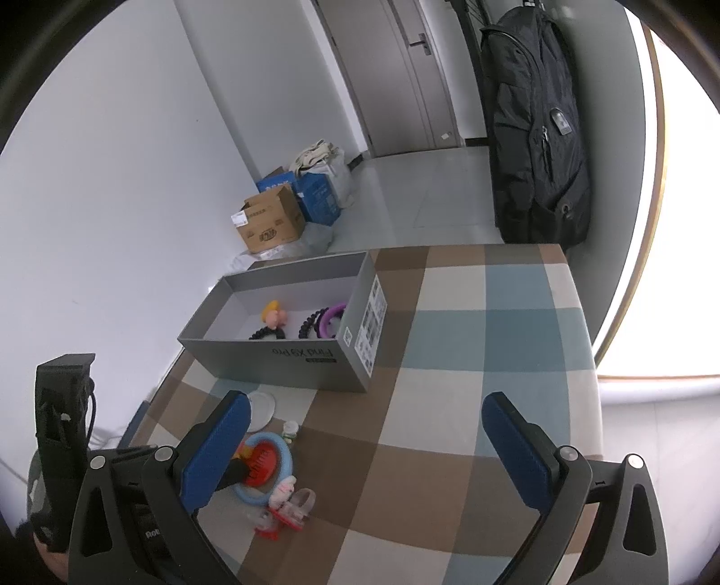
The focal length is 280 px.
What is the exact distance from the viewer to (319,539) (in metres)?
0.13

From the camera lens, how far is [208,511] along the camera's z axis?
0.15 m

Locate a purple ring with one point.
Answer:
(330, 315)

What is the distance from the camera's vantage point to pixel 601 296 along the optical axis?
304mm

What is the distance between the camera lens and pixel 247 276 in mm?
278

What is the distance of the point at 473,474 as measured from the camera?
5.34 inches

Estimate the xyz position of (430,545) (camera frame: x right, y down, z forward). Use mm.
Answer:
(36, 130, 112)

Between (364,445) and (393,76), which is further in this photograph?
(393,76)

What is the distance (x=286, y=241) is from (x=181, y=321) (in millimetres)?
567

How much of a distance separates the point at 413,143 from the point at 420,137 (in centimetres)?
8.1

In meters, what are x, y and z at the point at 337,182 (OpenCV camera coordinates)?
(-0.169, -0.740, 1.442)

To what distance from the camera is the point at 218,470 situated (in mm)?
71

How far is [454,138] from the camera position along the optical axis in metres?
1.94

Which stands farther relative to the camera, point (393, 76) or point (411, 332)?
point (393, 76)

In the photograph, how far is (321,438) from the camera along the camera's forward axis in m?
0.18

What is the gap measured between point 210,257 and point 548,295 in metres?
1.22

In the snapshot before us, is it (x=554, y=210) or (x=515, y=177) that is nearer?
(x=554, y=210)

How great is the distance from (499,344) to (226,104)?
5.142ft
